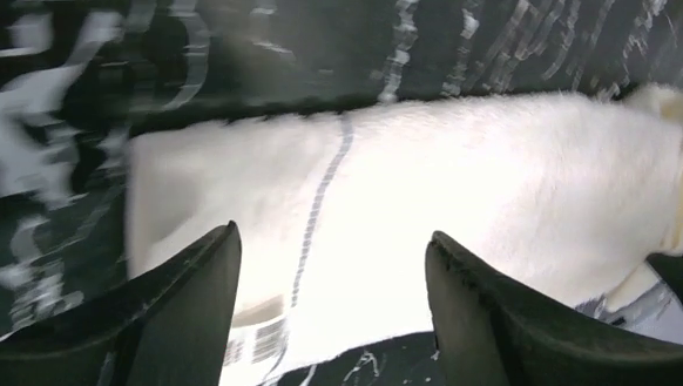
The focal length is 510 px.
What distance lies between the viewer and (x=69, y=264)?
0.524 ft

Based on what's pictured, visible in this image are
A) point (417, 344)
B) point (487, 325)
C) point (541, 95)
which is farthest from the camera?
point (417, 344)

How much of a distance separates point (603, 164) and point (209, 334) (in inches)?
9.83

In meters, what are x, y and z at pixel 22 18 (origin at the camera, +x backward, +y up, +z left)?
(-0.114, 0.040, 0.074)

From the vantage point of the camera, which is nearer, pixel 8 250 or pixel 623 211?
pixel 8 250

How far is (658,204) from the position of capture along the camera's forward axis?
0.324 metres

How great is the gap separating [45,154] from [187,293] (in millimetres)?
69

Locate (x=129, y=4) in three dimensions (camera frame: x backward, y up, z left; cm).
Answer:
(-12.5, 4.8, 5.3)

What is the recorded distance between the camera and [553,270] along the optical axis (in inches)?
12.17

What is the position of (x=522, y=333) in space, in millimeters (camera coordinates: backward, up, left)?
(-72, -20, -25)

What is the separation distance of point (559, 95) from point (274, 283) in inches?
6.89

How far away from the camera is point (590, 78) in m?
0.283

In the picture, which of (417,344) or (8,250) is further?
(417,344)

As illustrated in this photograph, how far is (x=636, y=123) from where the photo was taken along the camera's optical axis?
0.290m

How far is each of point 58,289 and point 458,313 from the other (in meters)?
0.129

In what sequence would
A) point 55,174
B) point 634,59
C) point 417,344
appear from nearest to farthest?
point 55,174, point 634,59, point 417,344

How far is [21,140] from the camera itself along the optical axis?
12.9 centimetres

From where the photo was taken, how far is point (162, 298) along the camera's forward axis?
9.1cm

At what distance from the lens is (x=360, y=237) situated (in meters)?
0.220

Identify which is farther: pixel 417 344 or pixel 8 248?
pixel 417 344

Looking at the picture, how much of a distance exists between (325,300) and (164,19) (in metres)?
0.142

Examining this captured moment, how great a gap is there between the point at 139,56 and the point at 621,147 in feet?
0.862

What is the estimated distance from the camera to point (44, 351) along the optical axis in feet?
0.190
